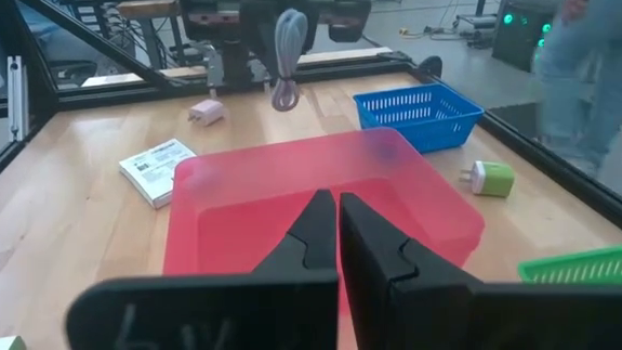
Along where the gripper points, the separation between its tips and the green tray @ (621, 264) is 0.133m.
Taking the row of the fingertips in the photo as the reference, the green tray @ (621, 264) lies below it.
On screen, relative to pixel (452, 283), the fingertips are higher.
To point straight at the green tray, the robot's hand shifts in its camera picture down.
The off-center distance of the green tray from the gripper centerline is 0.236m right.
